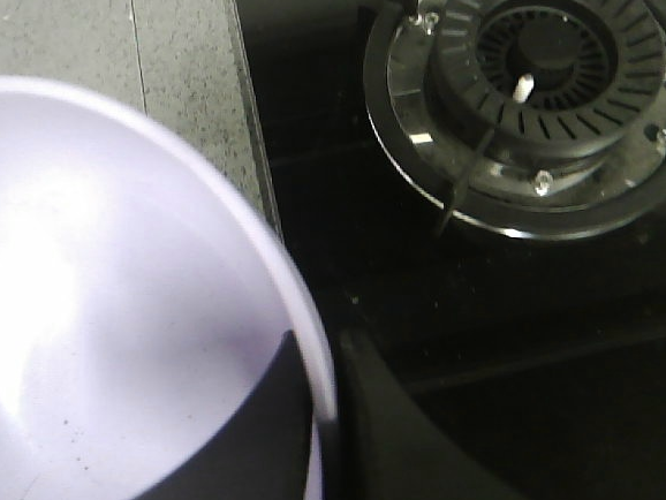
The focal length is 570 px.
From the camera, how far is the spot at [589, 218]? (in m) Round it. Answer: 0.28m
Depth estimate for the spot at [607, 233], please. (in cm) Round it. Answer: 28cm
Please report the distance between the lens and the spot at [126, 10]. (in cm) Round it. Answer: 34cm
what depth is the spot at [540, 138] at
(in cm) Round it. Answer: 26cm
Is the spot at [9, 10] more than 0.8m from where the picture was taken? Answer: No
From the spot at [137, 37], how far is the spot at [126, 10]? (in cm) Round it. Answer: 2cm
